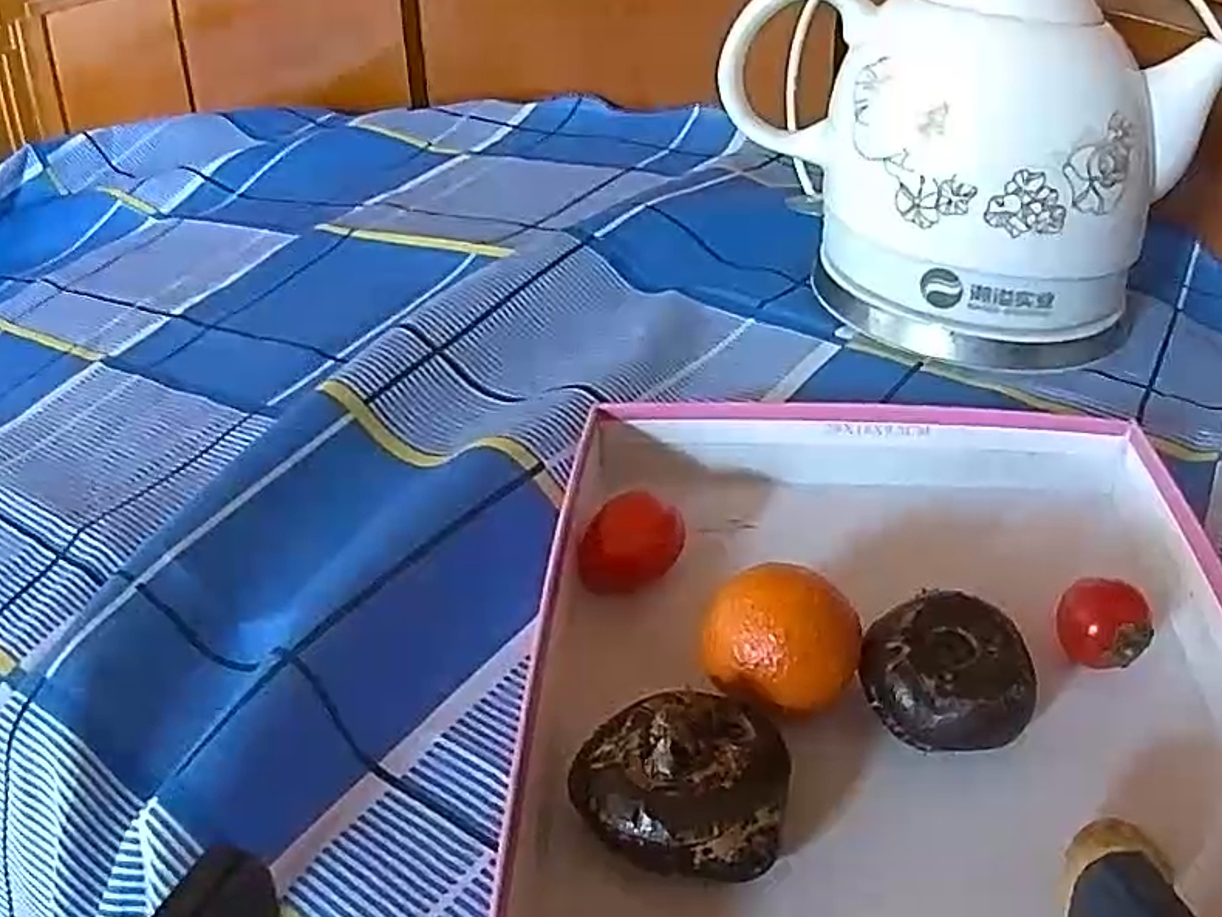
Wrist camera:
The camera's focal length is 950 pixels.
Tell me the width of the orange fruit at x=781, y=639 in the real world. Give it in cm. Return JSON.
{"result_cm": 3.9}
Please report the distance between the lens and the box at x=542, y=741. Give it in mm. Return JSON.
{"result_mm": 216}
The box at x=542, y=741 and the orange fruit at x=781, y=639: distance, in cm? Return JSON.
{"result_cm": 6.1}
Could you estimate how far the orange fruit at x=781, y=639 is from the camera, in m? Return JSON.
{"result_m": 0.222}
